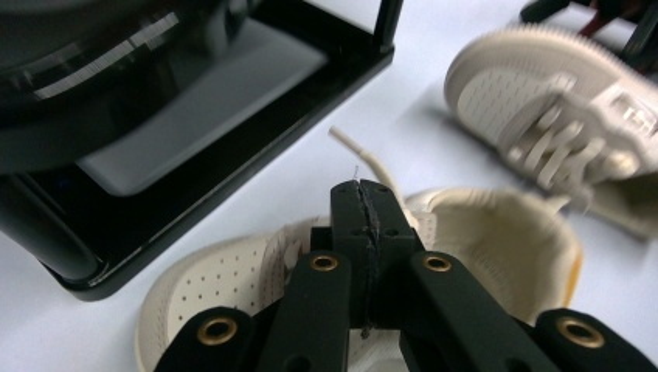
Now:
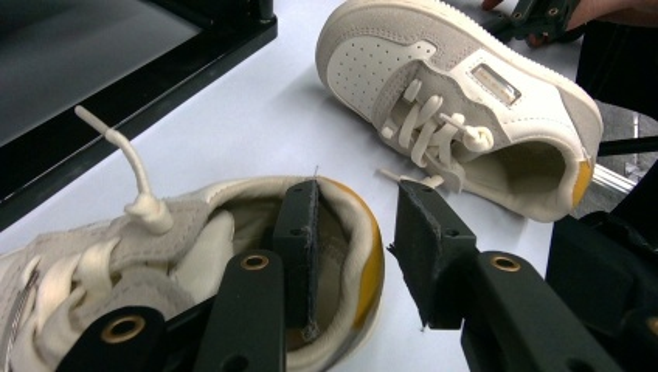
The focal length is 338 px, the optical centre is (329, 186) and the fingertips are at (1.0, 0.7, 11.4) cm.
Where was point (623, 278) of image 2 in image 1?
out of view
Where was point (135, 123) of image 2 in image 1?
[292, 135]
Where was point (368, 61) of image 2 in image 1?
[503, 91]
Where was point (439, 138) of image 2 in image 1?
[574, 162]
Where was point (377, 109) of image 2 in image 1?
[507, 133]
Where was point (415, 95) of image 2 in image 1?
[551, 122]
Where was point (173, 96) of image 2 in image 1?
[318, 114]
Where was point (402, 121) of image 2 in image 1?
[532, 145]
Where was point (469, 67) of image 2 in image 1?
[610, 97]
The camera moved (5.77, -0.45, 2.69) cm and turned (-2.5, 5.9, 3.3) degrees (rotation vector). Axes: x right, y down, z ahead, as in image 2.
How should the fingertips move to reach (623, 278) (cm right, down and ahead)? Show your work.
Match in image 1: out of view, so can't triangulate
Estimated depth ≈ 25.5 cm
Right of the camera ≈ 22.4 cm
Down from the camera ≈ 7.0 cm
From the fingertips = (right, down, depth) − fingertips = (22.4, 7.0, 25.5) − (1.0, 0.7, 11.4) = (21.4, 6.3, 14.1) cm
Between the fingers? no
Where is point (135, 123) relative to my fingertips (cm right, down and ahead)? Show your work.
Match in image 1: (292, 135)
Lens distortion: small
Corrected for the turn = (292, 135) rotated by (2.5, -5.9, -3.3) degrees = (252, 122)
Parallax in x = 252 − 135 = 117 px
Pixels from centre = 252 − 329 = -77 px
Depth = (focal length × move right − pixels from centre × move ahead) / parallax = (338 × 5.77 − (-77) × 2.69) / 117 = (1950.26 − (-207.13)) / 117 = 2157.39 / 117 = 18.4 cm
Right of the camera = (x − centre x) × depth / focal length = (135 − 329) × 18.4 / 338 = -10.6 cm
Down from the camera = (y − centre y) × depth / focal length = (123 − 186) × 18.4 / 338 = -3.4 cm
From the fingertips = (right, down, depth) − fingertips = (-10.6, -3.4, 18.4) − (1.0, 0.7, 11.4) = (-11.6, -4.1, 7.0) cm
Between the fingers? no
